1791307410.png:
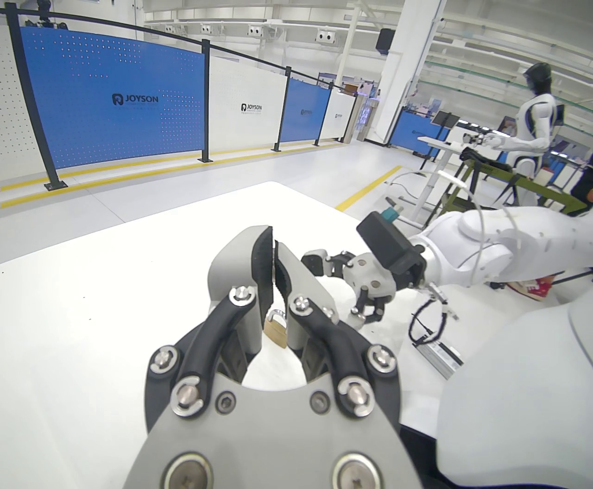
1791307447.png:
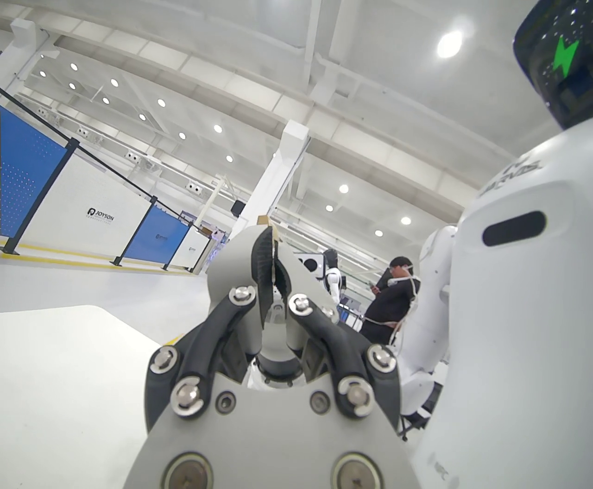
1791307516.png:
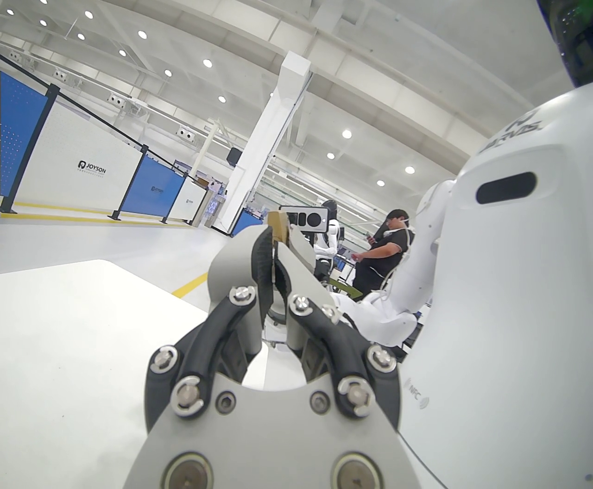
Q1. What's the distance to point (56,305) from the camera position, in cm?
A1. The camera is 41.6 cm from point (56,305).

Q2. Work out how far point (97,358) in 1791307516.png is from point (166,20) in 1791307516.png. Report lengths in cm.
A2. It's about 927.5 cm.

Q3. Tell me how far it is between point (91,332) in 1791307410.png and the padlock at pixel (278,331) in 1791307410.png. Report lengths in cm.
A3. roughly 26.6 cm

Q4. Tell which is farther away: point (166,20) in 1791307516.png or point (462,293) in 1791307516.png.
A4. My answer is point (166,20) in 1791307516.png.

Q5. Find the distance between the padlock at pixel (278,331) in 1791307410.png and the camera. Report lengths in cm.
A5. The depth is 32.3 cm.

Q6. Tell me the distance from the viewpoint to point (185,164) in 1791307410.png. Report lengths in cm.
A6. 236.6 cm.

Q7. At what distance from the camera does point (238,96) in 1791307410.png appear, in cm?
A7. Close to 260.6 cm.

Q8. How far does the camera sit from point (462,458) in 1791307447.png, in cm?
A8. The camera is 16.0 cm from point (462,458) in 1791307447.png.

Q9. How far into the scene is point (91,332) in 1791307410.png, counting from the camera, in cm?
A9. 30.0 cm, roughly.

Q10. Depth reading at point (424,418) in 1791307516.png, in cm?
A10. It's 19.8 cm away.

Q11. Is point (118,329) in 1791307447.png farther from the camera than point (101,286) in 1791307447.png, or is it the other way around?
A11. Farther: point (101,286) in 1791307447.png

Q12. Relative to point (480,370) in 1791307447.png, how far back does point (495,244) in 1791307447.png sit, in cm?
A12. 2.9 cm behind.

